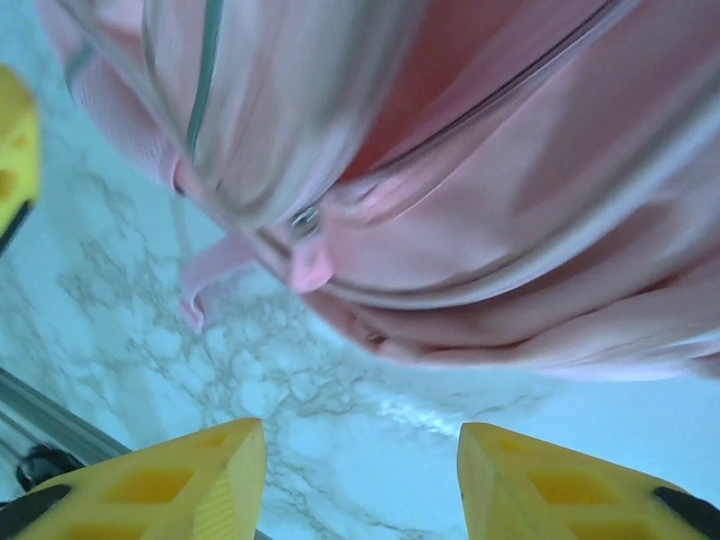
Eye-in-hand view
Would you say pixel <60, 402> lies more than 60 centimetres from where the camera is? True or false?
False
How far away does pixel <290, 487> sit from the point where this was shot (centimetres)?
25.6 centimetres
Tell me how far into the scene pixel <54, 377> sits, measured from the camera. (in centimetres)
40.5 centimetres
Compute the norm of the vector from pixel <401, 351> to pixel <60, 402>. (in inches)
15.8 inches
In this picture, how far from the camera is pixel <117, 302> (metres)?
0.342 metres
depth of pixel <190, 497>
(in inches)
2.4 inches
